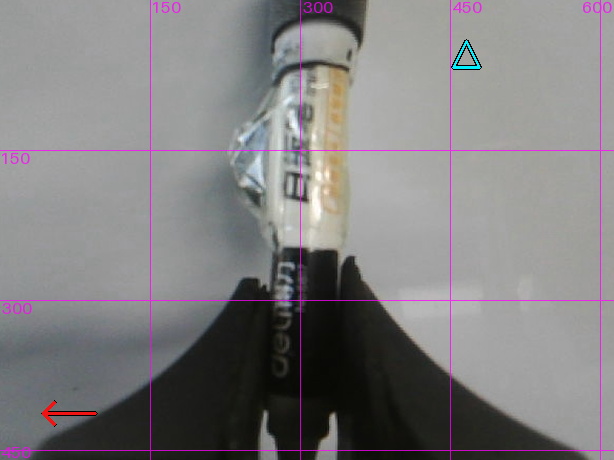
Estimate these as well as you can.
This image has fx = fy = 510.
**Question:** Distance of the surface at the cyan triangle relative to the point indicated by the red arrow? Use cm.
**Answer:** 18.9cm

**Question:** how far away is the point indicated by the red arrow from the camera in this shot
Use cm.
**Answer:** 19.3cm

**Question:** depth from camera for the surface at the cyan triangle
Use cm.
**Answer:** 14.2cm

